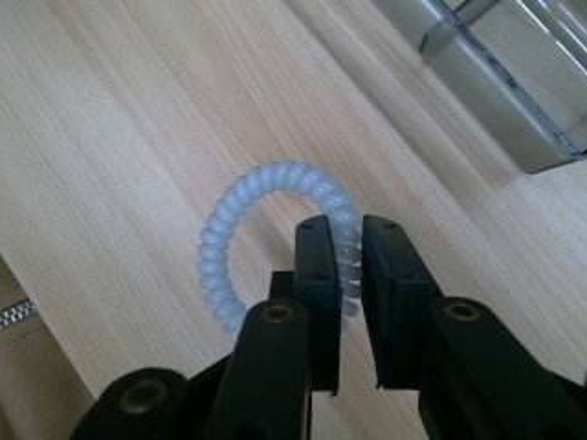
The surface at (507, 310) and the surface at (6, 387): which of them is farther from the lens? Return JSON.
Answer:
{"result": "surface at (6, 387)"}
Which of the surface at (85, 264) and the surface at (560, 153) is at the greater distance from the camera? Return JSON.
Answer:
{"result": "surface at (85, 264)"}
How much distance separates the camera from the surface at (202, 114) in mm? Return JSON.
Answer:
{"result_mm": 171}
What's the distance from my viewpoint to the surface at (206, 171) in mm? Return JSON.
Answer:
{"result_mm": 169}
